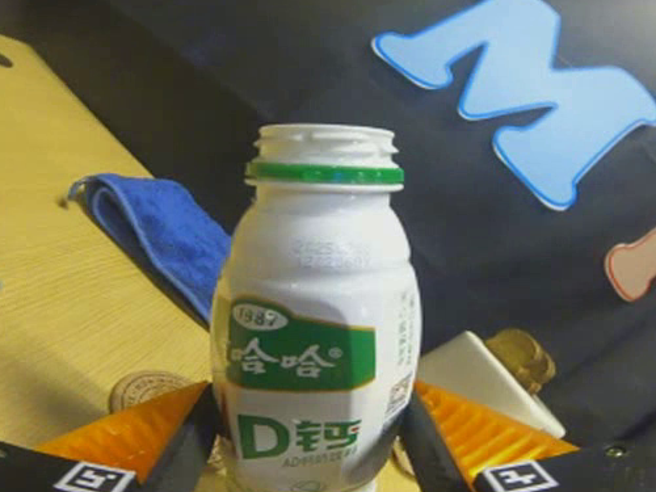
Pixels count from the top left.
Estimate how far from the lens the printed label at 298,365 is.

Its depth is about 9.8 cm.

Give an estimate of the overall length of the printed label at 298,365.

Best guess, 3.9 cm.

